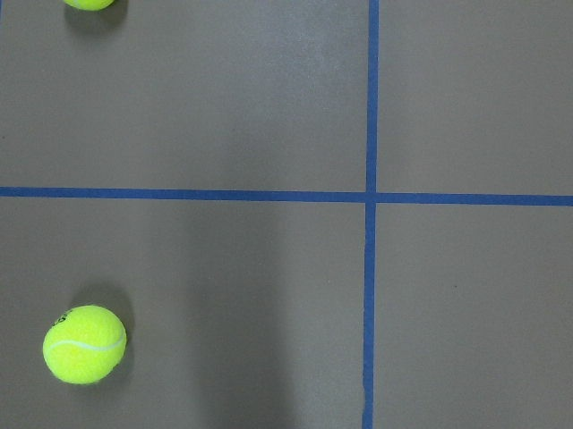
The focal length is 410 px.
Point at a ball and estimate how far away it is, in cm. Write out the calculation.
Location: (86, 340)
Edge pixels: (58, 318), (110, 371)
Size in the image = sqrt((110 - 58)**2 + (371 - 318)**2) = 74 px
Actual size ~ 6.5 cm
Depth = focal length * actual size / size in the image = 410 * 6.5 / 74 = 36.0 cm
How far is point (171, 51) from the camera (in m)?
0.427
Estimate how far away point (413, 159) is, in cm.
40.7
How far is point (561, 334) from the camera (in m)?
0.390
